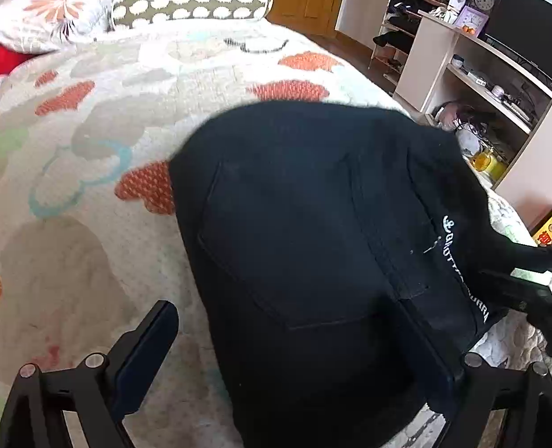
Prompt: camera to the surface at (x=126, y=222) distance pls
Response: Around 6.3 inches

Prompt: In this picture, how far from the camera is the surface at (x=172, y=219)?
Response: Around 6.6 inches

Prompt: Tell me the distance from the viewpoint to the surface at (x=82, y=192).
Response: Around 6.7 inches

Prompt: Check whether the distance from the camera to the surface at (x=78, y=223) is below 4.4 inches. Yes or no?
Response: No

